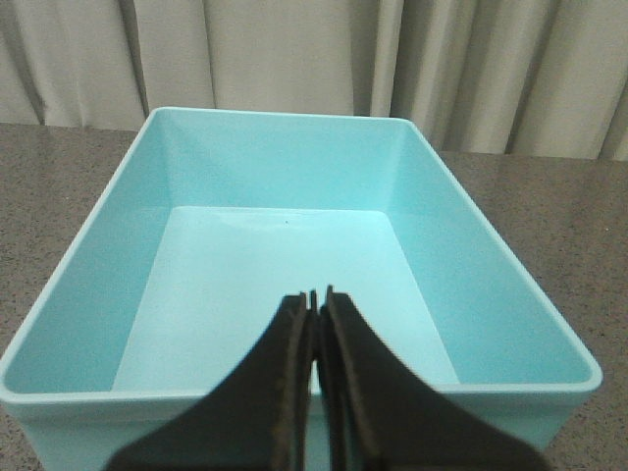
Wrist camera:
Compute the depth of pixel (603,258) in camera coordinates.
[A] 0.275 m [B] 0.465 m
B

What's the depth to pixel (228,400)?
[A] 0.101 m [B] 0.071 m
B

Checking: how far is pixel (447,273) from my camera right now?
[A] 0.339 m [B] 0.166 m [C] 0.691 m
A

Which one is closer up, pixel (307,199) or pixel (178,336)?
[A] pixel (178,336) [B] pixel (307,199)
A

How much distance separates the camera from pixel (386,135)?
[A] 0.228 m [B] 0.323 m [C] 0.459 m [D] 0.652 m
C

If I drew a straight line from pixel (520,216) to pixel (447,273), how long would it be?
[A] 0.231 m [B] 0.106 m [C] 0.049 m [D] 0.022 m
A

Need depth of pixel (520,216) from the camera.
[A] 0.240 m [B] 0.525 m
B

